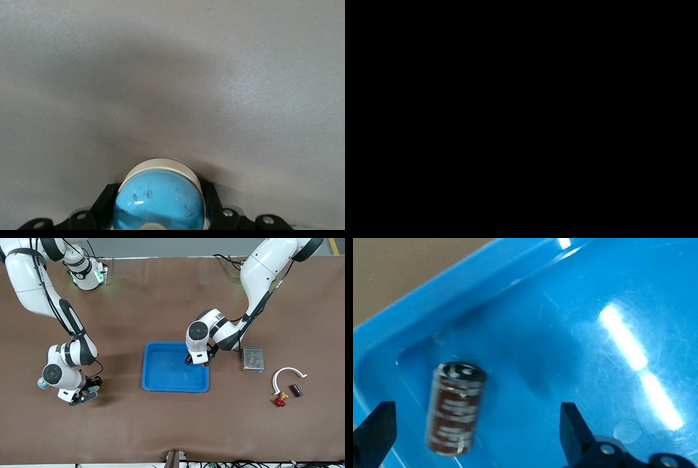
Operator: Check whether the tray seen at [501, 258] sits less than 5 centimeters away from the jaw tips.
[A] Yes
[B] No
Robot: B
